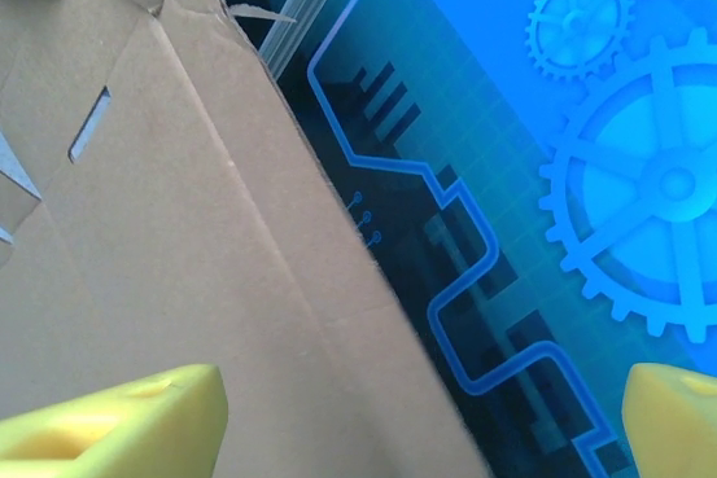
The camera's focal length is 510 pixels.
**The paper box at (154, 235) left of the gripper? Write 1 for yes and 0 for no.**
1

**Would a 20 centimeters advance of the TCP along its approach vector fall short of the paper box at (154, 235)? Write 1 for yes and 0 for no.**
0

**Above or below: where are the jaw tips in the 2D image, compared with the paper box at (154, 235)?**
below

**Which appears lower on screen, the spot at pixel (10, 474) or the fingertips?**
the spot at pixel (10, 474)

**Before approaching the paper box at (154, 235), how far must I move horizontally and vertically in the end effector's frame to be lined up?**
left 11.7 centimeters, down 4.0 centimeters

